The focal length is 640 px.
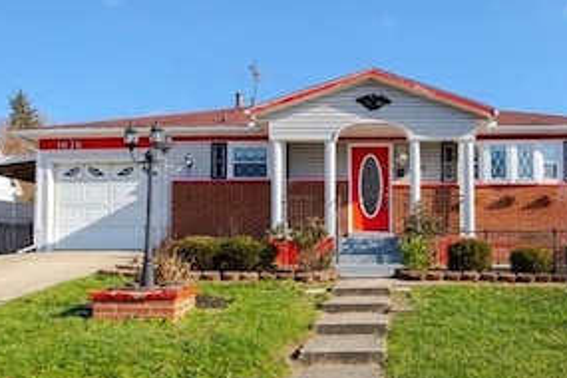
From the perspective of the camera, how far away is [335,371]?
6.42 meters

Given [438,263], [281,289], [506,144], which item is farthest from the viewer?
[506,144]

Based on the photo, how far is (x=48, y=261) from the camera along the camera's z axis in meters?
14.5

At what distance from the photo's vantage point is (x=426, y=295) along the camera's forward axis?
9854 millimetres

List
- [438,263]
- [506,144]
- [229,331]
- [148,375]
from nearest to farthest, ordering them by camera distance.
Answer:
1. [148,375]
2. [229,331]
3. [438,263]
4. [506,144]

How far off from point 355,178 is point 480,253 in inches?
191

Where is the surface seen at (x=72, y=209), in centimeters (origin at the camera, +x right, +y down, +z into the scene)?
(-544, 60, 1785)

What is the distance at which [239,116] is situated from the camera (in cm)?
1845

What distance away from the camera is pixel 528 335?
7313 mm

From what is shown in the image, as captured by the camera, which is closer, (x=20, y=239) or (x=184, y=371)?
(x=184, y=371)

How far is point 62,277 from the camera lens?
39.2 feet

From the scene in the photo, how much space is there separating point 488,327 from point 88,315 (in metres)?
5.14

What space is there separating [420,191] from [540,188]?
3.14 metres

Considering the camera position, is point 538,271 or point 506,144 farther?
point 506,144

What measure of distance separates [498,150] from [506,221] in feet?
5.98

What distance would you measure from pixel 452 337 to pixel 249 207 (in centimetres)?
979

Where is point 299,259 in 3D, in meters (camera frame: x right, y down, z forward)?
(0.34, 1.41, 12.75)

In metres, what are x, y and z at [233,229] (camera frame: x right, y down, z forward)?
(-1.20, 1.06, 16.57)

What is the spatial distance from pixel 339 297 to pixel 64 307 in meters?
3.84

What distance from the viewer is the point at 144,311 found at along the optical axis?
26.8 feet

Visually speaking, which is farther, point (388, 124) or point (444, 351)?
point (388, 124)

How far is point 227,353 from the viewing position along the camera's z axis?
263 inches

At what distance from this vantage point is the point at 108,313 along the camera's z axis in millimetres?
8297
